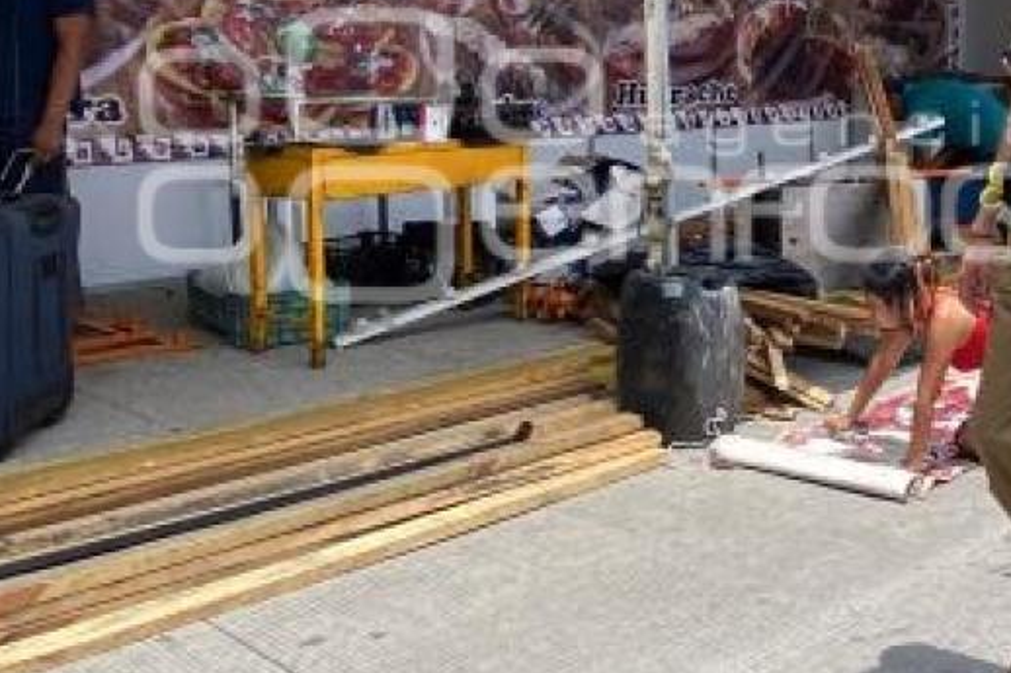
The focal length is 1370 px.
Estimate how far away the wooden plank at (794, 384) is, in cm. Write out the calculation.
Edges: (747, 361), (830, 408)
Physical size ≈ 35.1 cm
Apparent size = sqrt((830 - 747)^2 + (408 - 361)^2) = 95 px
Distance from the camera = focal length * physical size / apparent size = 1370 * 35.1 / 95 = 506.2 cm
